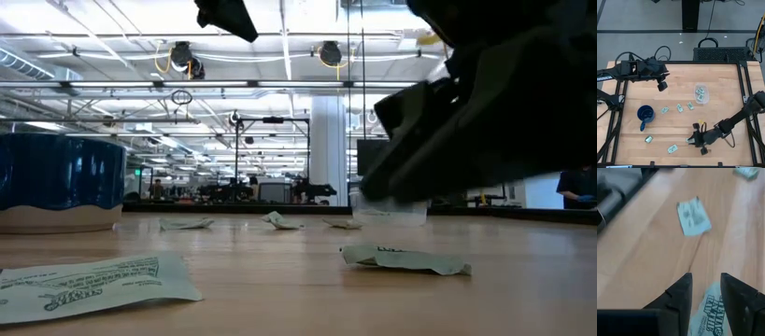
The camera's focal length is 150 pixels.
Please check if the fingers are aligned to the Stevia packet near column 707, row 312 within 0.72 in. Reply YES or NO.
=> NO
